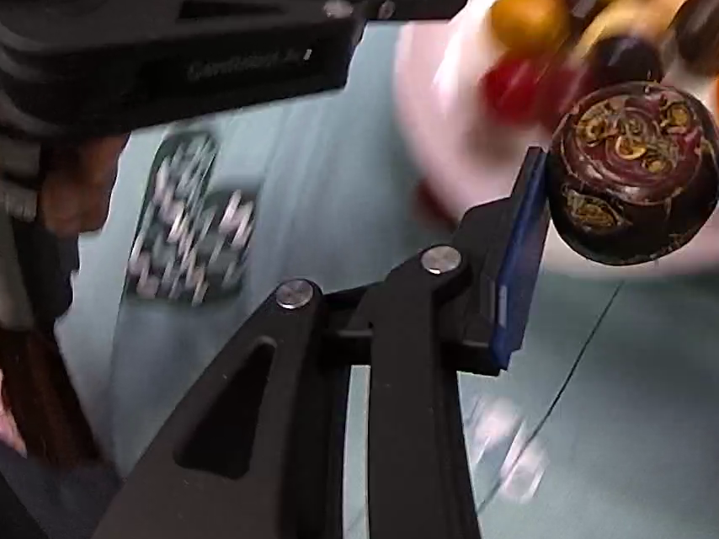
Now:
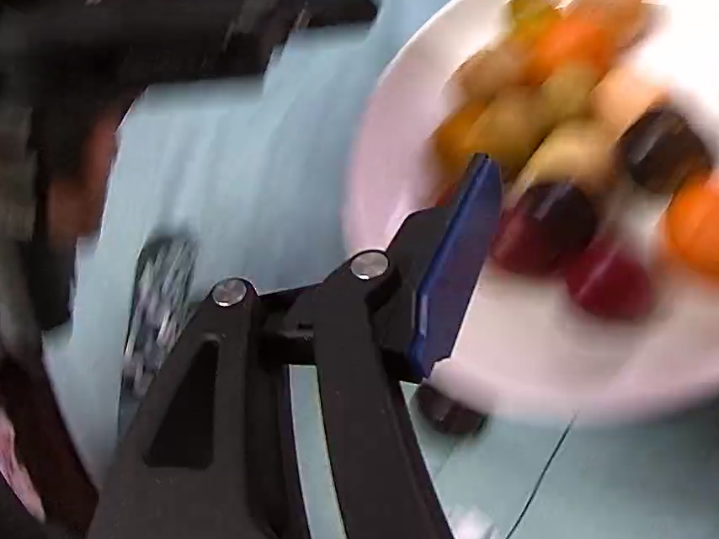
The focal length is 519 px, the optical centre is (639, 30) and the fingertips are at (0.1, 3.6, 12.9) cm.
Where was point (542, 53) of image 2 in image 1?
out of view
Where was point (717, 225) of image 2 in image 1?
out of view
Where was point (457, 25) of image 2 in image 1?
out of view
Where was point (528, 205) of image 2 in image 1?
[594, 57]
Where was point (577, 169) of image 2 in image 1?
[637, 31]
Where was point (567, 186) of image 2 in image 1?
[632, 41]
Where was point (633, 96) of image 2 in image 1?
out of view
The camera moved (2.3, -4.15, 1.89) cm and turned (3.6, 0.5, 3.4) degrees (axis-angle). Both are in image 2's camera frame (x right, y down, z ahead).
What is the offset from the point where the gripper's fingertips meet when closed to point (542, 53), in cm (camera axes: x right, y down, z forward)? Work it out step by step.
Match in image 1: out of view, so can't triangulate
Depth by eye ≈ 25.0 cm
Right of the camera = (x - centre x) · depth / focal length = (542 - 639) · 25.0 / 519 = -4.7 cm
Down from the camera = (y - centre y) · depth / focal length = (53 - 30) · 25.0 / 519 = 1.1 cm
From the fingertips = (right, down, depth) - fingertips = (-4.7, 1.1, 25.0) - (0.1, 3.6, 12.9) = (-4.8, -2.5, 12.1) cm
Between the fingers? no
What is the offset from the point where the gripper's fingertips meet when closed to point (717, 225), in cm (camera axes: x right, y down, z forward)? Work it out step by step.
Match in image 1: out of view, so can't triangulate
Depth by eye ≈ 17.9 cm
Right of the camera ≈ 2.9 cm
Down from the camera ≈ 7.1 cm
From the fingertips = (right, down, depth) - fingertips = (2.9, 7.1, 17.9) - (0.1, 3.6, 12.9) = (2.8, 3.5, 5.0) cm
Between the fingers? no
